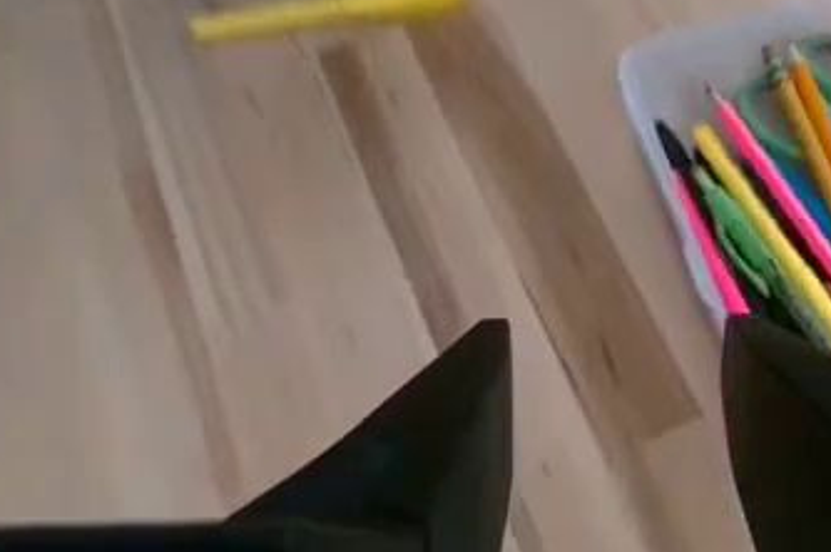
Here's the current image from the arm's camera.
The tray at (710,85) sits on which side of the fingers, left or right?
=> right
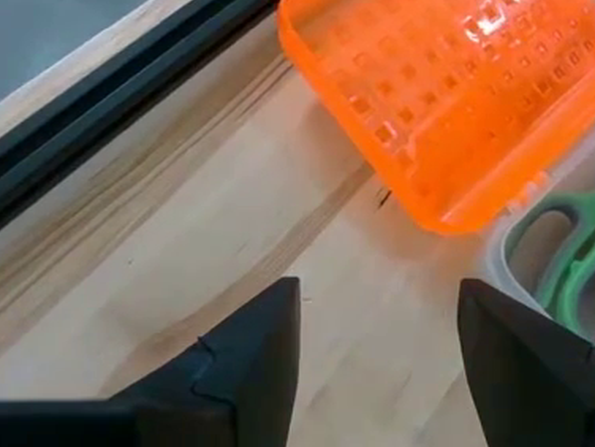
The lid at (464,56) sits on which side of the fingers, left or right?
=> right
